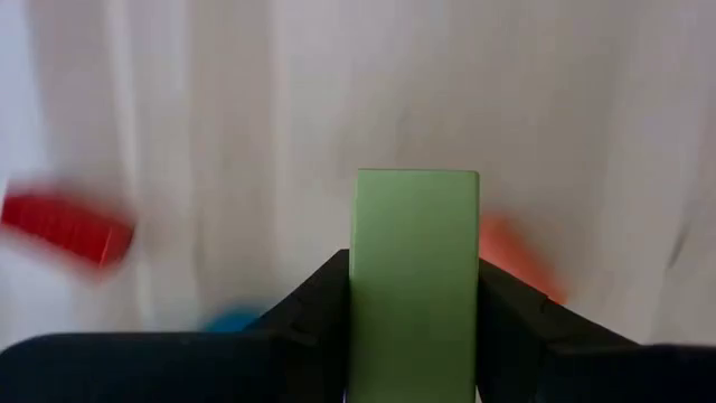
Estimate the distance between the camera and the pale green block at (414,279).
80 mm.

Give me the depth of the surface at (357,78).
199 mm.

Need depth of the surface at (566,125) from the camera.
197 mm.

